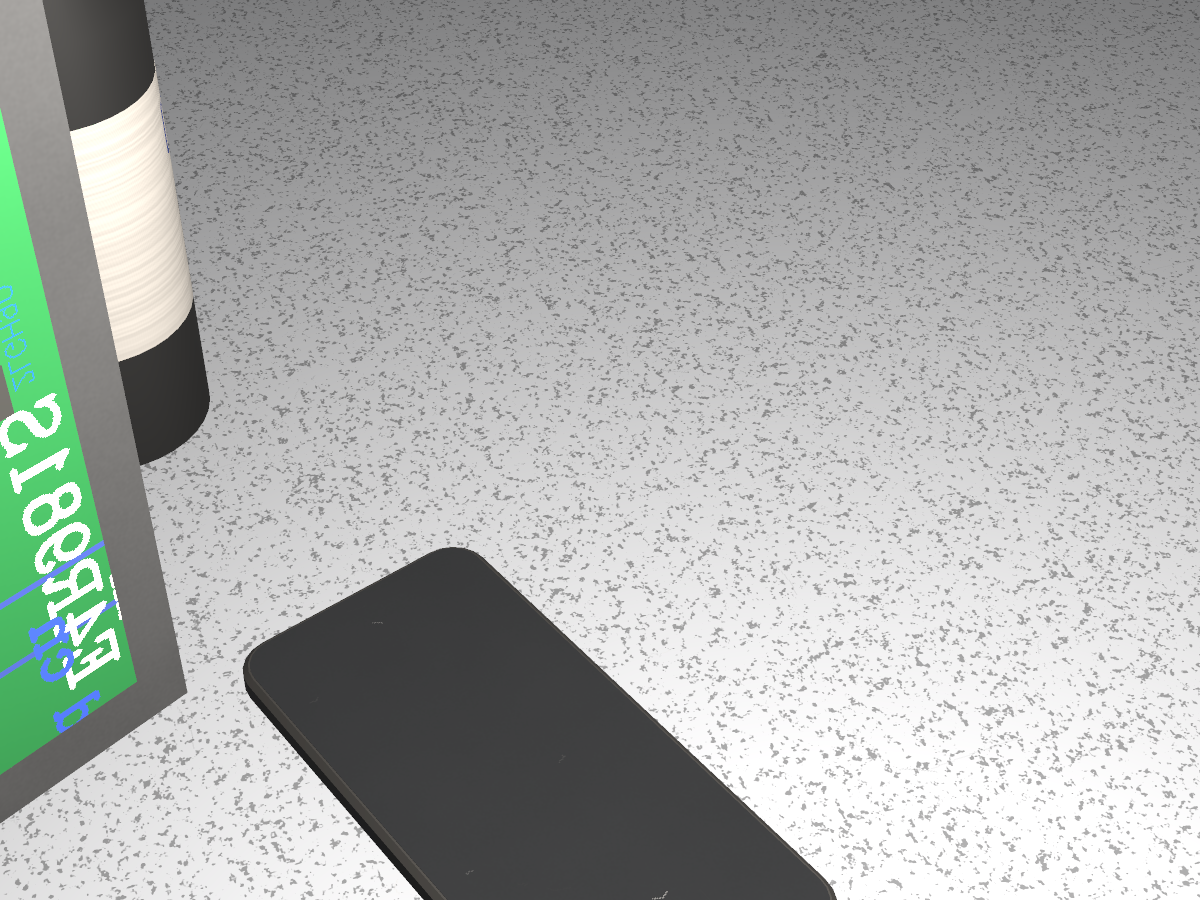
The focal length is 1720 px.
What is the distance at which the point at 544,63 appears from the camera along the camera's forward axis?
0.70 m

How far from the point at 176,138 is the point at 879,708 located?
358mm

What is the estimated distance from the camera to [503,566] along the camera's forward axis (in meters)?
0.48

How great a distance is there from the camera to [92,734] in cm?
28.5

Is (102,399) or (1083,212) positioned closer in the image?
(102,399)

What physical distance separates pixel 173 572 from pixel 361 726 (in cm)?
8.5

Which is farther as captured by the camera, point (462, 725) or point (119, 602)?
point (462, 725)

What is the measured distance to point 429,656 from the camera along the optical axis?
0.45m

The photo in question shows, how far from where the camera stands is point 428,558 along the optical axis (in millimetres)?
475

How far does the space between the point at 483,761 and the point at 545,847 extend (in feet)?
0.10

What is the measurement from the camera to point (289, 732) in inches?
16.95

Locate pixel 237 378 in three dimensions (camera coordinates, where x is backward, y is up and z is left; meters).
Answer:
(-0.544, 0.023, 0.115)

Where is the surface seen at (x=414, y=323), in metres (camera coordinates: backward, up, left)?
(-0.567, 0.042, 0.061)

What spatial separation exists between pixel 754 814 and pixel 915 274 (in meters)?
0.24

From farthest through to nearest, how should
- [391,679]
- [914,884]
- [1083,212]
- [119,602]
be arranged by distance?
[1083,212]
[391,679]
[914,884]
[119,602]

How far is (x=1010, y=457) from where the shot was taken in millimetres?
524

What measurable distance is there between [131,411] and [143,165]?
78mm

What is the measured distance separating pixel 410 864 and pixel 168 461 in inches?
6.67

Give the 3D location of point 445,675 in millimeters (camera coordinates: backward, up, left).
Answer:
(-444, -58, 40)

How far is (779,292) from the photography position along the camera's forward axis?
0.58m

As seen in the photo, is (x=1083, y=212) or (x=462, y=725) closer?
(x=462, y=725)

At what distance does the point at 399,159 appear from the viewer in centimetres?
64.1

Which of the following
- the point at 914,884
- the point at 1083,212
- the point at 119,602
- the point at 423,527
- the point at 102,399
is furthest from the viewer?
the point at 1083,212
